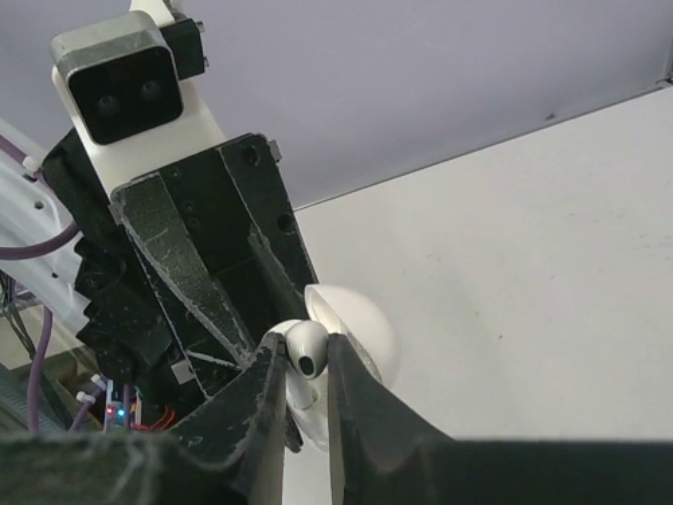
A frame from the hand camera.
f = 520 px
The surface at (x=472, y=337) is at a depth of 49.4 cm.
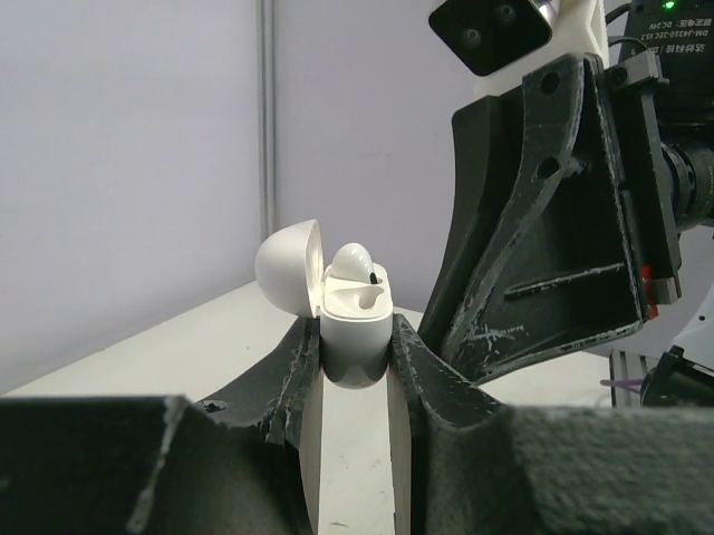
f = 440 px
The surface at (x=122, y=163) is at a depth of 66.2 cm.
